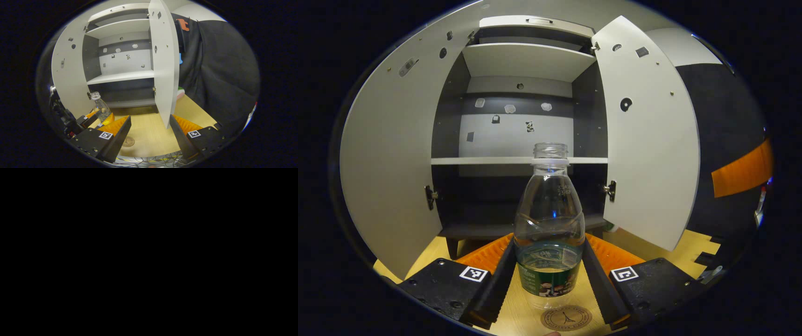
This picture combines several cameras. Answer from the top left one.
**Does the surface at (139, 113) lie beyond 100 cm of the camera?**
no

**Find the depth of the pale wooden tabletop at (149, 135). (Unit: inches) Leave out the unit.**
14.5

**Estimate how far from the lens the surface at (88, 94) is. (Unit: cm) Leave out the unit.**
39.1

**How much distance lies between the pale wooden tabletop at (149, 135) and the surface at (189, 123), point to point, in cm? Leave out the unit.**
39.7

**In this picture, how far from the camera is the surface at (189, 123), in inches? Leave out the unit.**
3.7

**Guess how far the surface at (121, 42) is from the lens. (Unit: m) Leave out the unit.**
0.541

